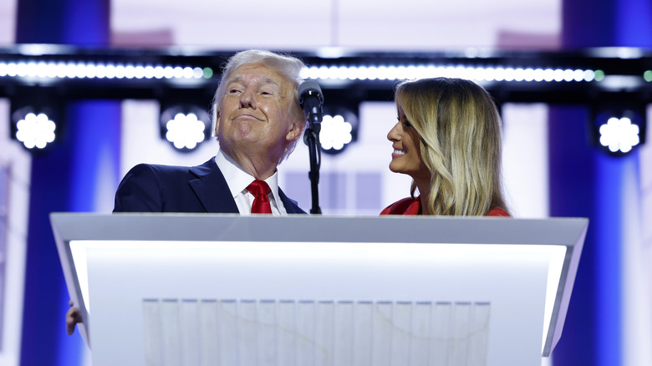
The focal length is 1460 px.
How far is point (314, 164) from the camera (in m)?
2.97
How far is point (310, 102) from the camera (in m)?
3.23
